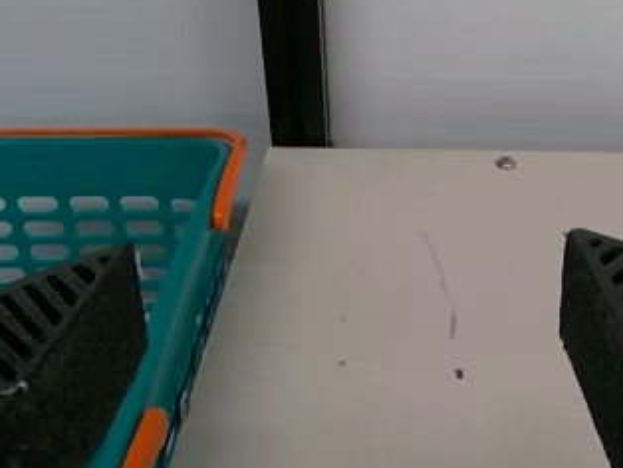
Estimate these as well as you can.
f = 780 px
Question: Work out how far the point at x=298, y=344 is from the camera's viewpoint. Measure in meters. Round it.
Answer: 0.42 meters.

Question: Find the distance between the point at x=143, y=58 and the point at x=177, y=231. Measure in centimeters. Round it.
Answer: 15 centimeters.

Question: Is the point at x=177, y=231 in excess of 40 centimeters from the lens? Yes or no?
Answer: Yes.

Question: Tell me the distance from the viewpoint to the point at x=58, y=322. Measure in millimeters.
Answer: 113 millimeters.

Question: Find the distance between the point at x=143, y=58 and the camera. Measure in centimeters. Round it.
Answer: 59 centimeters.

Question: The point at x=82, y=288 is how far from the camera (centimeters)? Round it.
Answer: 12 centimeters.

